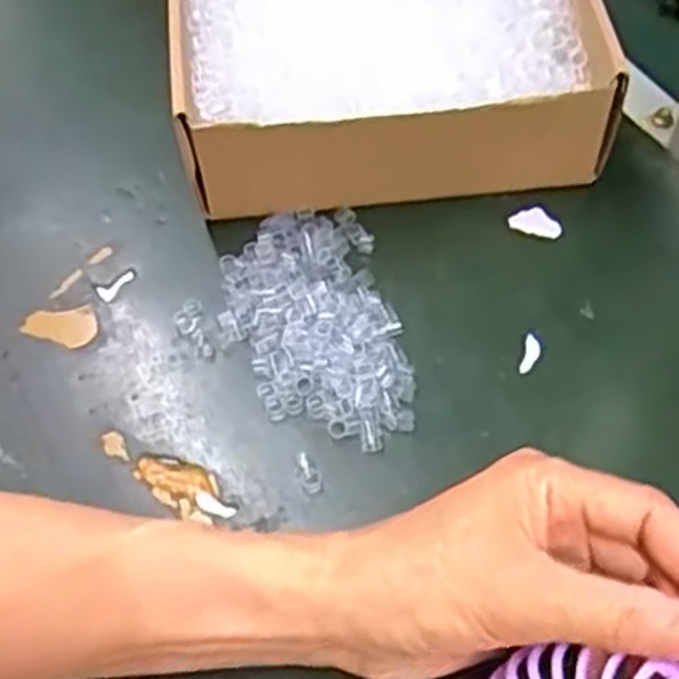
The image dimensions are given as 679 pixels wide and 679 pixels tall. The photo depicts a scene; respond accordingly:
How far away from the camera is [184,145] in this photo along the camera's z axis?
17.49 inches

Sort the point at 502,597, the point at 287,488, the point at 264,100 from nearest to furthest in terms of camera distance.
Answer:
the point at 502,597 → the point at 287,488 → the point at 264,100

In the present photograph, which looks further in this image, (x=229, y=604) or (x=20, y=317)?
(x=20, y=317)

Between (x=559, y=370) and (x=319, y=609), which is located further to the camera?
(x=559, y=370)

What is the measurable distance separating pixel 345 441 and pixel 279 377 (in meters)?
0.042

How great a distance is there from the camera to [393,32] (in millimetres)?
474

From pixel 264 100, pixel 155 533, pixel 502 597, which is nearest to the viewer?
pixel 502 597

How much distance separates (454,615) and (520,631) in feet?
0.066

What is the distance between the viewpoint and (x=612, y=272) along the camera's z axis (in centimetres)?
46.0

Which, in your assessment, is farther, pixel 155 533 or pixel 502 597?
pixel 155 533

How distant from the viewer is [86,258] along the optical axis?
18.68 inches

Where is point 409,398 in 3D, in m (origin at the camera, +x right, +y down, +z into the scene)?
(0.031, 0.025, 0.422)

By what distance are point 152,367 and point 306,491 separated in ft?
0.306

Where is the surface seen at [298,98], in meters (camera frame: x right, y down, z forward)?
(-0.019, -0.112, 0.444)

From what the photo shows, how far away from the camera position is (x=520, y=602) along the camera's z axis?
0.294 meters

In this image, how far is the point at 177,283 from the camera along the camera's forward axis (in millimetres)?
461

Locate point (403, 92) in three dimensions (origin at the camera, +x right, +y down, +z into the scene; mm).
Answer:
(30, -115, 445)

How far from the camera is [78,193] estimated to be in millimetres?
502

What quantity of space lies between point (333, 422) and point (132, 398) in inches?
3.55

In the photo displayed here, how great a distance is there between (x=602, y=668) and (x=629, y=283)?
0.213 m

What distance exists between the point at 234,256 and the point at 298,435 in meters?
0.098

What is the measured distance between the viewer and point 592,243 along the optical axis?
0.472 meters

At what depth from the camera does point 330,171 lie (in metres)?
0.461
